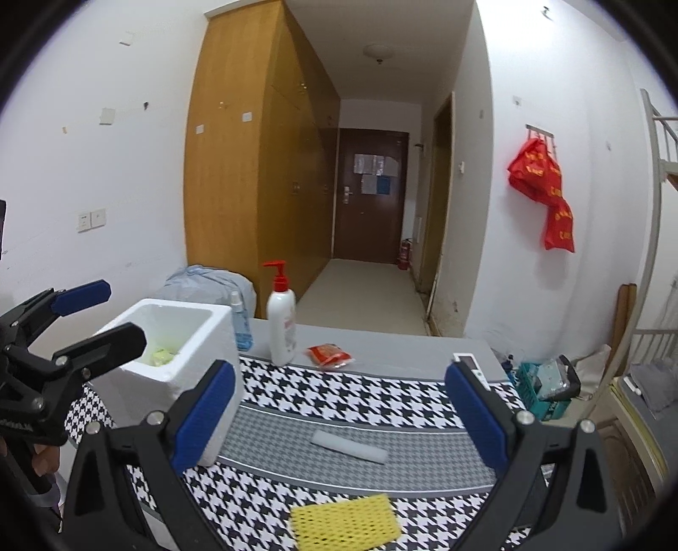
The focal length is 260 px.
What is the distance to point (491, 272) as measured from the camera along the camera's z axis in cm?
122.2

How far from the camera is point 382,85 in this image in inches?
99.84

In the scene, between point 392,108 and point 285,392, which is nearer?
point 285,392

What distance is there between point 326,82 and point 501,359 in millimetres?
3246

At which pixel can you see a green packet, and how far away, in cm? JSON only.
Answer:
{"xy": [161, 354], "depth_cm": 33.6}

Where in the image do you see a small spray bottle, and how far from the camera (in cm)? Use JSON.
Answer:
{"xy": [240, 326], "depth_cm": 50.4}

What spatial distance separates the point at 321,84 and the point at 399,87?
109.6 centimetres

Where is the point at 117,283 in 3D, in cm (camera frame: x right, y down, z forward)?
(-117.8, -2.7, 100.0)

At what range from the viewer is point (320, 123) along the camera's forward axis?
2402mm

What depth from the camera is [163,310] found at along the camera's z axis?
33.8cm

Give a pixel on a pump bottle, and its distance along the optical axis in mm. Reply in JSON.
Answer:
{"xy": [282, 322], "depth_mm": 447}

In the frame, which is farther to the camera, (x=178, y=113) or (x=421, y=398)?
(x=178, y=113)

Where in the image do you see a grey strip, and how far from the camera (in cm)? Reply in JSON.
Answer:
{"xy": [350, 447], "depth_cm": 30.3}

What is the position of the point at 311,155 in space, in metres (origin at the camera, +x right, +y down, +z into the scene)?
(-0.275, -1.313, 2.318)

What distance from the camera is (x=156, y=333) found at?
0.35 m

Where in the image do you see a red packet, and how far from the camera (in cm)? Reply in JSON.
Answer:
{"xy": [331, 354], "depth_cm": 48.6}

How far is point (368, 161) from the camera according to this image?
11.414ft

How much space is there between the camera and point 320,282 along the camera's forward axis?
3.06 meters

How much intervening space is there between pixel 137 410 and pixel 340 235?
12.619 feet

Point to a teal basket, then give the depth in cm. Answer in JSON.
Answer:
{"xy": [540, 390], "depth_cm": 110.4}

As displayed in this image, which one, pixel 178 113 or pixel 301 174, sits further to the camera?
pixel 301 174

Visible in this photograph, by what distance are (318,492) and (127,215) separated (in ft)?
4.88

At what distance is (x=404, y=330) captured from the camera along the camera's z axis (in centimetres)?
210.7
